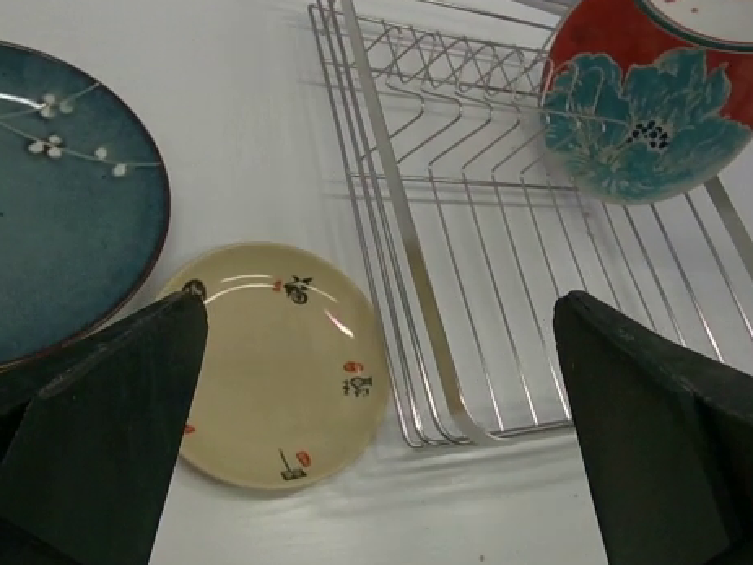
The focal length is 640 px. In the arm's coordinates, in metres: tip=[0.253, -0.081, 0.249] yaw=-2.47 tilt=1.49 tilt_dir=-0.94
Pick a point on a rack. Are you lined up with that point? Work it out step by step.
Rack: pixel (477, 232)
Spot straight below the gripper: (197, 497)
Error right in the picture ≈ 0.186 m
Error up in the picture ≈ 0.218 m
Picture right, in the arm's axes = (cos(yaw), sin(yaw)) = (cos(-2.47), sin(-2.47)) = (-0.783, -0.622)
Picture up, in the arm's axes = (-sin(yaw), cos(yaw)) = (0.622, -0.783)
Move = error right × picture right + error up × picture up = 0.186 × (-0.783, -0.622) + 0.218 × (0.622, -0.783) = (-0.010, -0.286) m
New position = tip + move = (0.253, -0.081) + (-0.010, -0.286) = (0.243, -0.367) m
Length of the move = √((-0.010)² + (-0.286)²) = 0.286 m
Lined up (within 0.02 m)? 0.286 ≥ 0.02, so no
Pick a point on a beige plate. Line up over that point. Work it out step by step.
Beige plate: pixel (290, 401)
Spot straight below the gripper: (197, 497)
Error right in the picture ≈ 0.045 m
Error up in the picture ≈ 0.058 m
Picture right, in the arm's axes = (cos(yaw), sin(yaw)) = (cos(-2.47), sin(-2.47)) = (-0.783, -0.622)
Picture up, in the arm's axes = (-sin(yaw), cos(yaw)) = (0.622, -0.783)
Move = error right × picture right + error up × picture up = 0.045 × (-0.783, -0.622) + 0.058 × (0.622, -0.783) = (0.001, -0.073) m
New position = tip + move = (0.253, -0.081) + (0.001, -0.073) = (0.254, -0.154) m
Length of the move = √(0.001² + (-0.073)²) = 0.073 m
Lined up already (within 0.02 m)? 0.073 ≥ 0.02, so no
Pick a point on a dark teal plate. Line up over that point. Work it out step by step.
Dark teal plate: pixel (26, 183)
Spot straight below the gripper: (197, 497)
Error right in the picture ≈ -0.127 m
Error up in the picture ≈ 0.158 m
Picture right, in the arm's axes = (cos(yaw), sin(yaw)) = (cos(-2.47), sin(-2.47)) = (-0.783, -0.622)
Picture up, in the arm's axes = (-sin(yaw), cos(yaw)) = (0.622, -0.783)
Move = error right × picture right + error up × picture up = -0.127 × (-0.783, -0.622) + 0.158 × (0.622, -0.783) = (0.198, -0.045) m
New position = tip + move = (0.253, -0.081) + (0.198, -0.045) = (0.451, -0.126) m
Length of the move = √(0.198² + (-0.045)²) = 0.203 m
Lined up already (within 0.02 m)? 0.203 ≥ 0.02, so no
